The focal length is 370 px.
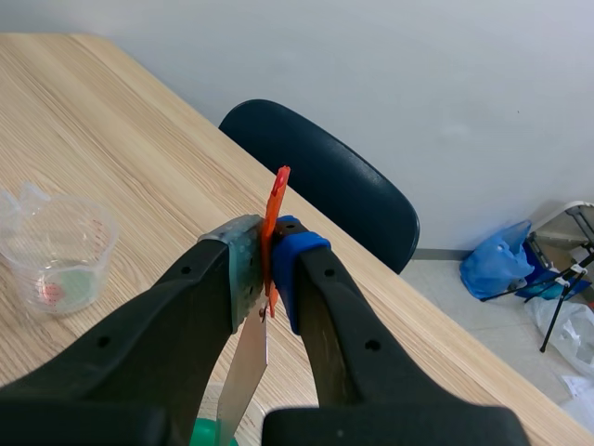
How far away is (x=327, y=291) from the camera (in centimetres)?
8.1

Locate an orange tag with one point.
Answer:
[275, 200]

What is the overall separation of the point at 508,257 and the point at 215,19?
1.629m

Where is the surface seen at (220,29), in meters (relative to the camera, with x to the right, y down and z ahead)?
(-0.190, -0.443, 0.837)

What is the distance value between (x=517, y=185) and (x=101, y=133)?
5.418 ft

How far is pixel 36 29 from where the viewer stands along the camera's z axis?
0.737 meters

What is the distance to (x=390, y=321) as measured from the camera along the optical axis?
514 mm

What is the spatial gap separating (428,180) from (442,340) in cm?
102.0

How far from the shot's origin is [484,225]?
1.804 m

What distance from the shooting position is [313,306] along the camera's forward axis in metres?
0.088

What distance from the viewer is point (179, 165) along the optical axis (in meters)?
0.578

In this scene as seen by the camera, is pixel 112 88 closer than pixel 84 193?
No

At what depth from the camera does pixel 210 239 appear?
10.4 centimetres

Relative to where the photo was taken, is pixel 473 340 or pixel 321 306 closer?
pixel 321 306

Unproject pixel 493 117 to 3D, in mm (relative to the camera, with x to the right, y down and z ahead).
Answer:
(675, -364, 1276)

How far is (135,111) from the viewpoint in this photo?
0.638m

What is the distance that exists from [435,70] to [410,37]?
150 mm

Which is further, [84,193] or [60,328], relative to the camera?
[84,193]
